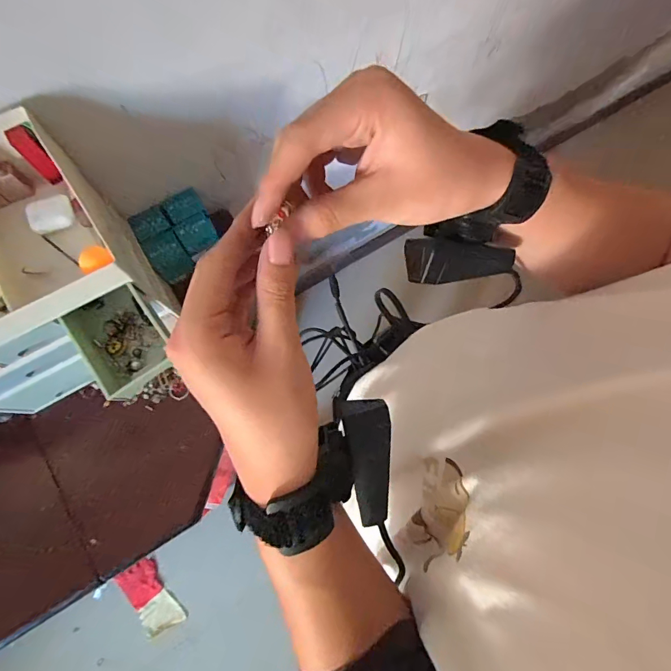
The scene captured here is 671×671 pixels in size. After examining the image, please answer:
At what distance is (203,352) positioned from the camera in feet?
0.604

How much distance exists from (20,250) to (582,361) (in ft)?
2.023

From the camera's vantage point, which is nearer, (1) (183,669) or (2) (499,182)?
(2) (499,182)

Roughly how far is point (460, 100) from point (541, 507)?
0.965 m

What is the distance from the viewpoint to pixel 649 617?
0.410ft

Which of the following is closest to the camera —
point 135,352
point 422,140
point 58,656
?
point 422,140

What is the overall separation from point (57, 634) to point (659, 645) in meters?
1.554

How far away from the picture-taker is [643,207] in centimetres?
26.1

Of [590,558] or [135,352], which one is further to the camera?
[135,352]

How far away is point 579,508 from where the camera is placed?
0.164 meters

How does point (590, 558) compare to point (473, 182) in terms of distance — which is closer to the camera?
point (590, 558)

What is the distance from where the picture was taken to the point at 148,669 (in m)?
1.161

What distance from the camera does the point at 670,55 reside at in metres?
1.477

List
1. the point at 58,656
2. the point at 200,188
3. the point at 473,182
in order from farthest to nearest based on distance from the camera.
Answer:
the point at 58,656
the point at 200,188
the point at 473,182

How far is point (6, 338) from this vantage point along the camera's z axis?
475 millimetres

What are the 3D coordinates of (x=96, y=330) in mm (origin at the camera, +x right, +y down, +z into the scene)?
(-314, -6, 528)

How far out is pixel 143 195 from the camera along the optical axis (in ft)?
2.361

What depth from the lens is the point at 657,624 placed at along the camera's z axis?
12.2 cm

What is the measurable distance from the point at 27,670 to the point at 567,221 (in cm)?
157.9

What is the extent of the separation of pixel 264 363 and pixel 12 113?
0.485 m

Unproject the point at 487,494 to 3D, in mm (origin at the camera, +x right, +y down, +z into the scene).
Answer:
(78, 82, 206)

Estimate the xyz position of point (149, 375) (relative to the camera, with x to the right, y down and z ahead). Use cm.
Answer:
(-23.8, 5.2, 51.3)

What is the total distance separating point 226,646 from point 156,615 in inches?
9.62
